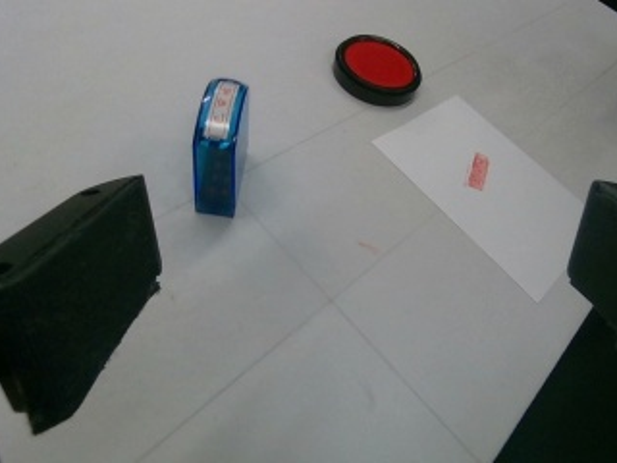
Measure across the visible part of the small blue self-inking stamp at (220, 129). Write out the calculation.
Real size ≈ 7.0 cm
Edges: (211, 215), (226, 79)
Size in pixels = √((226 - 211)² + (215 - 79)²) = 137 px
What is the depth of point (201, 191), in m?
0.211
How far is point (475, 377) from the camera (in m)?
0.216
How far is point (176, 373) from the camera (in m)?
0.182
